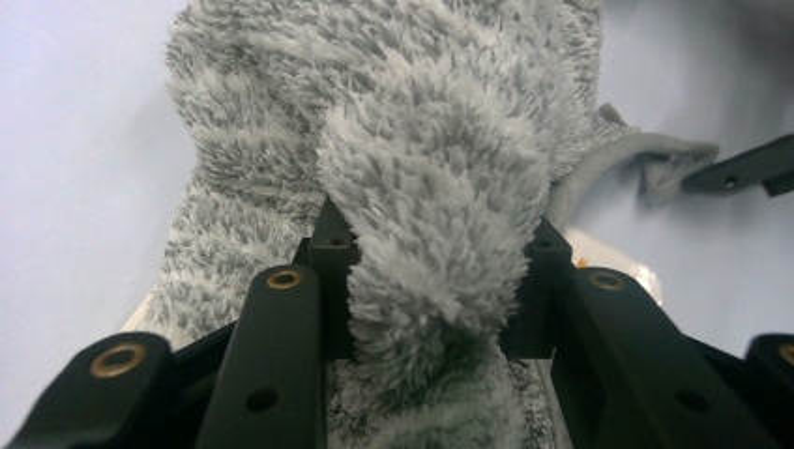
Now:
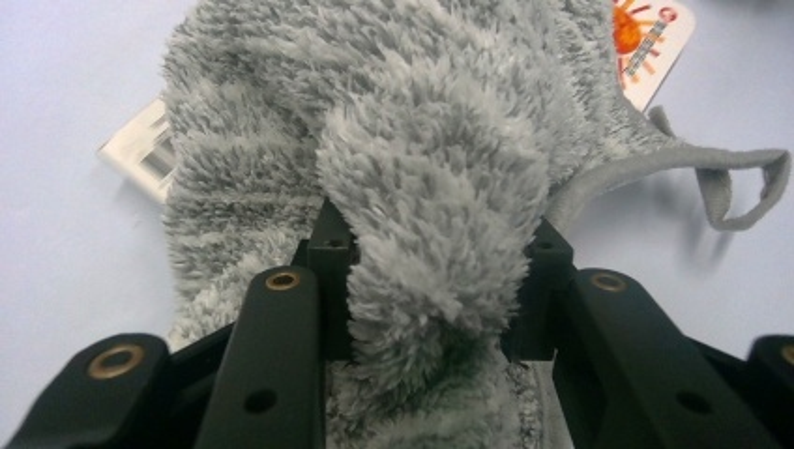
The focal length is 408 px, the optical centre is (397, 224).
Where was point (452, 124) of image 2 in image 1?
moved
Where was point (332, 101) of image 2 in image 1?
moved
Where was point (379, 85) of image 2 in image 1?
moved
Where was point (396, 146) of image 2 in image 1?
moved
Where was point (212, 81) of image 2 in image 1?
moved
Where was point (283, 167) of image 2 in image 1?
moved
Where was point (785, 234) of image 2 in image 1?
out of view
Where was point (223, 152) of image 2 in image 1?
moved
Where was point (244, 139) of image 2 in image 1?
moved
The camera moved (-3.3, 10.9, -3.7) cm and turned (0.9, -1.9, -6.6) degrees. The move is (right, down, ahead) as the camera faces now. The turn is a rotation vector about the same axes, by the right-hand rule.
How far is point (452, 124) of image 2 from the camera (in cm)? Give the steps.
Match in image 1: it moved, so can't triangulate
Estimated depth ≈ 7.4 cm
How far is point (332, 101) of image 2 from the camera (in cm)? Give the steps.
Match in image 1: it moved, so can't triangulate
Estimated depth ≈ 8.5 cm
